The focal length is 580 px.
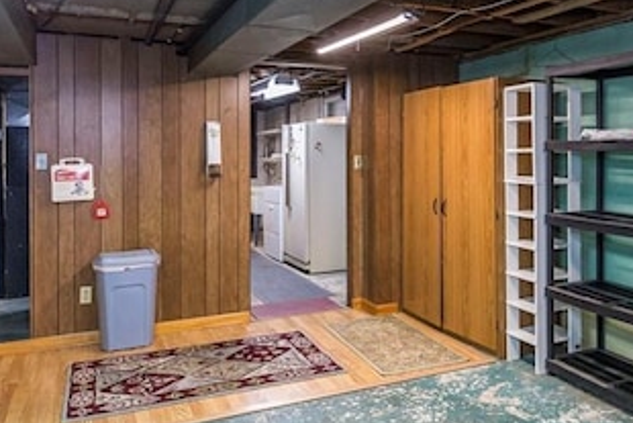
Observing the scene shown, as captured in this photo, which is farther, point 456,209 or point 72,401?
point 456,209

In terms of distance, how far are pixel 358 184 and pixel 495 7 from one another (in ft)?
7.46

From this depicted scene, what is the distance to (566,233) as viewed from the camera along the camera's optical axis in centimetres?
378

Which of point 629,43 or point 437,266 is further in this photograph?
point 437,266

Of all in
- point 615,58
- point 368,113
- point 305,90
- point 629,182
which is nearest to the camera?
point 615,58

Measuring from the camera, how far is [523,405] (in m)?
3.26

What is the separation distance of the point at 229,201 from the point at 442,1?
251 cm

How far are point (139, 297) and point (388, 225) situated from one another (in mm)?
2202

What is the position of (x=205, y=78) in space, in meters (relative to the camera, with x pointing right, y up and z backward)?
(-0.90, 1.12, -4.88)

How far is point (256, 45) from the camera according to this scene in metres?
3.40

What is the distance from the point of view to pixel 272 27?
293cm

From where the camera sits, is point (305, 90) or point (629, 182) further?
point (305, 90)

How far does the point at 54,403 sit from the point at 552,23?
403 cm

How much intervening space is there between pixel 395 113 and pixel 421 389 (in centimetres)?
264

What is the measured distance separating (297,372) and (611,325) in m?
2.11

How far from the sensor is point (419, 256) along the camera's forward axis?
16.1 feet

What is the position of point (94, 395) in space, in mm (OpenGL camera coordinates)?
(-1270, -1061, -3715)

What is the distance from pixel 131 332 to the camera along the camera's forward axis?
14.8 ft

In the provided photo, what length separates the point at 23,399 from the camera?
3711 millimetres

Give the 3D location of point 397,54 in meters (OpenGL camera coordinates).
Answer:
(0.76, 1.46, -5.16)

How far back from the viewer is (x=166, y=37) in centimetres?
460

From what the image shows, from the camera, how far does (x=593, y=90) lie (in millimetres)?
3805

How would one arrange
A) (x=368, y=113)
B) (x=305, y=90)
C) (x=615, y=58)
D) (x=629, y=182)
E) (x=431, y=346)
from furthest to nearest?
(x=305, y=90), (x=368, y=113), (x=431, y=346), (x=629, y=182), (x=615, y=58)
